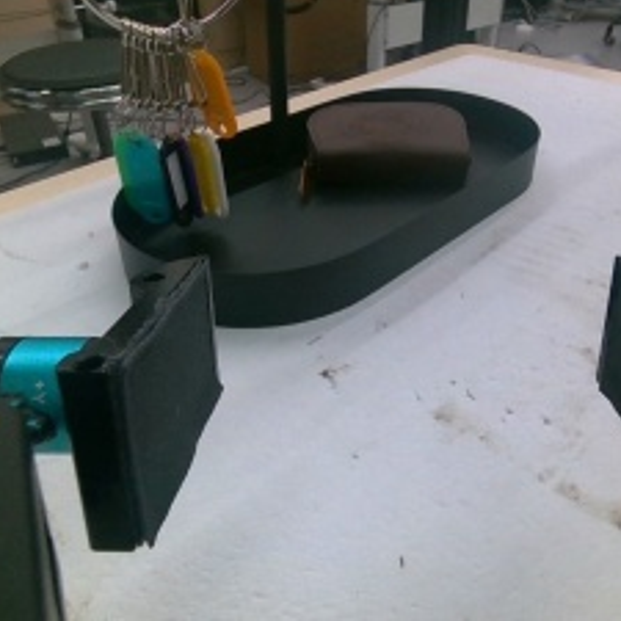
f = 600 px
| the brown pouch major axis length | 0.103 m |
| camera range to the brown pouch | 0.381 m |
